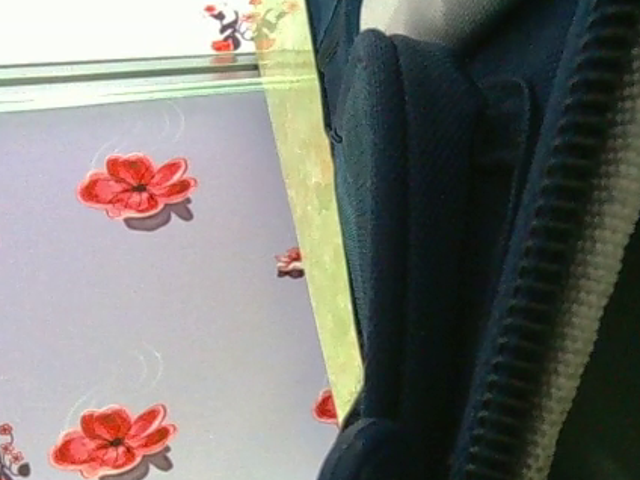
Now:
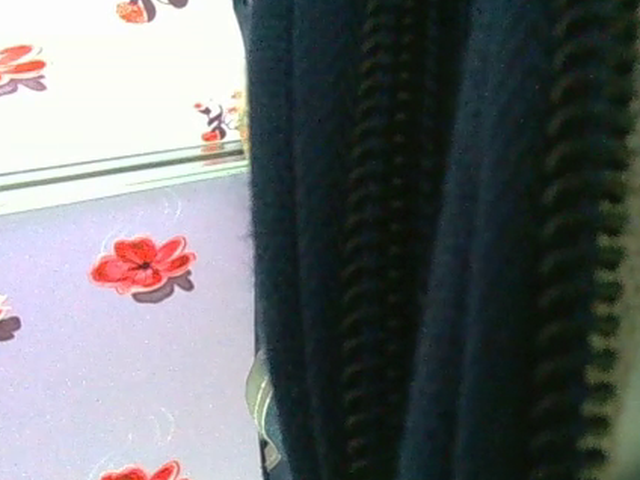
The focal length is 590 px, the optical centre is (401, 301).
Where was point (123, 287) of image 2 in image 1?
[114, 210]
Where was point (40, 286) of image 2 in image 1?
[21, 201]
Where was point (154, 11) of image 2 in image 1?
out of view
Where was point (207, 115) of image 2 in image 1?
[220, 21]
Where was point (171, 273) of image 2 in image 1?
[168, 200]
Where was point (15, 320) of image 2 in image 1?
out of view
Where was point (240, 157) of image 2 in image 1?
[255, 73]
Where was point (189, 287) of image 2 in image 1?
[188, 217]
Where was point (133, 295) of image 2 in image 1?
[125, 220]
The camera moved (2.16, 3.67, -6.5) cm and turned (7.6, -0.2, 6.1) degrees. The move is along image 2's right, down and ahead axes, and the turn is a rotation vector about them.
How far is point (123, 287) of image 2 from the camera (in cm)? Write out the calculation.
Match in image 1: (114, 210)
Lens distortion: small
Corrected for the turn = (114, 210) rotated by (-7.6, 0.2, -6.1) degrees = (115, 319)
Parallax in y = 319 - 287 = 32 px
Pixels from centre = 319 - 301 = 18 px
Depth = (focal length * move down - pixels from centre * move ahead) / parallax = (590 * 3.67 - 18 * (-6.5)) / 32 = (2165.3 - (-117)) / 32 = 2282.3 / 32 = 71.3 cm
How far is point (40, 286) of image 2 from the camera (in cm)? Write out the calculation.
Match in image 1: (21, 201)
Lens distortion: small
Corrected for the turn = (21, 201) rotated by (-7.6, 0.2, -6.1) degrees = (23, 320)
Parallax in y = 320 - 286 = 34 px
Pixels from centre = 320 - 301 = 19 px
Depth = (focal length * move down - pixels from centre * move ahead) / parallax = (590 * 3.67 - 19 * (-6.5)) / 34 = (2165.3 - (-123.5)) / 34 = 2288.8 / 34 = 67.3 cm
